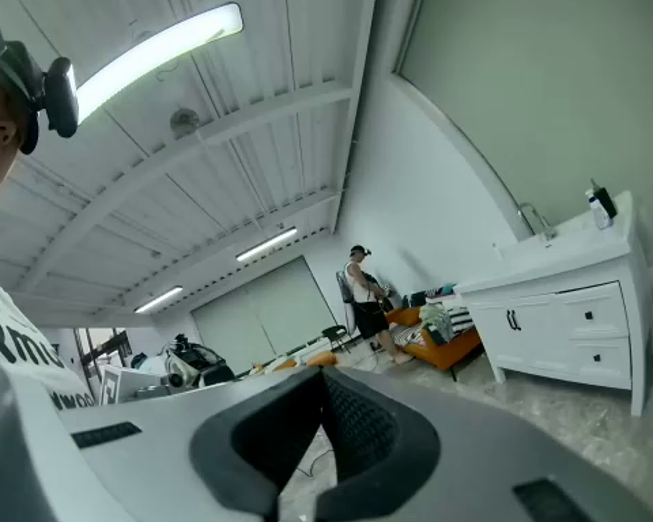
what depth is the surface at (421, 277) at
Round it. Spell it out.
Two hundred forty-eight centimetres.
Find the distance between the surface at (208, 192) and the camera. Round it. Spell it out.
Two hundred twenty centimetres.
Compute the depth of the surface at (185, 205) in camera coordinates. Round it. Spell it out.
Two hundred sixteen centimetres.
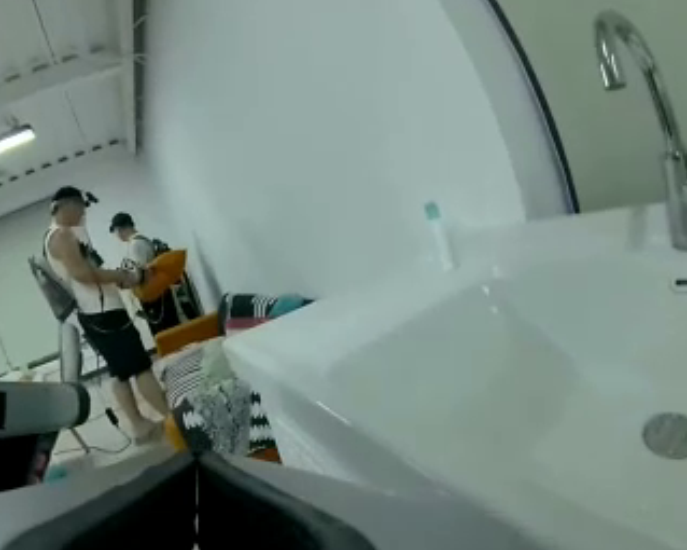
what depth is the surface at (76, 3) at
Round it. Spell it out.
One hundred twenty-seven centimetres.
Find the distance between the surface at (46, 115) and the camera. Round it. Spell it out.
One hundred ninety-nine centimetres.
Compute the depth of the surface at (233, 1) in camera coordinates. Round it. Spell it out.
Ninety-one centimetres.
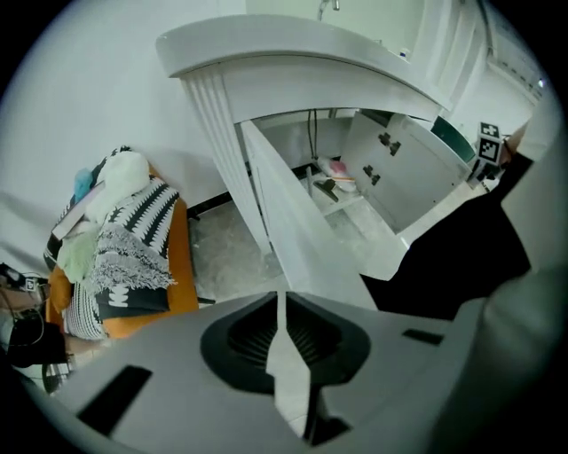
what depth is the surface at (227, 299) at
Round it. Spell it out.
Sixty-four centimetres.
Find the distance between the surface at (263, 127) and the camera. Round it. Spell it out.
Fifty-eight centimetres.
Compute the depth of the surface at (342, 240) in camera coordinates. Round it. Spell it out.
Seventy-seven centimetres.
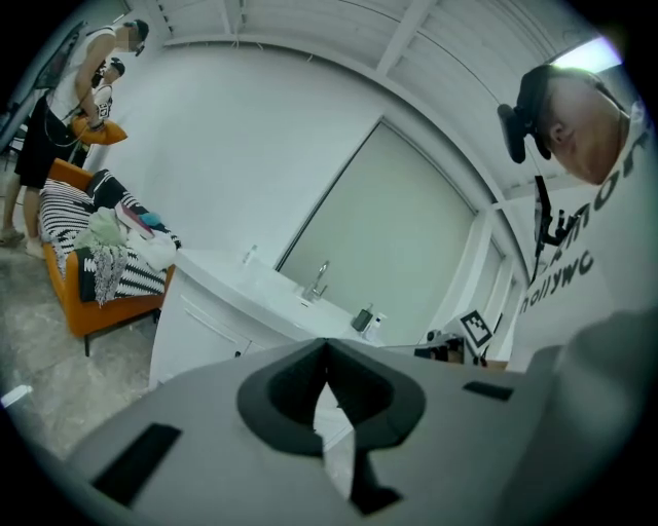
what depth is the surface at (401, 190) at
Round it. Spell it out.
One hundred twenty-two centimetres.
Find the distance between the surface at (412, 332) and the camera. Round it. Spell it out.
One hundred thirty-two centimetres.
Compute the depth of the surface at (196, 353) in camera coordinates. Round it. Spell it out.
Forty-two centimetres.
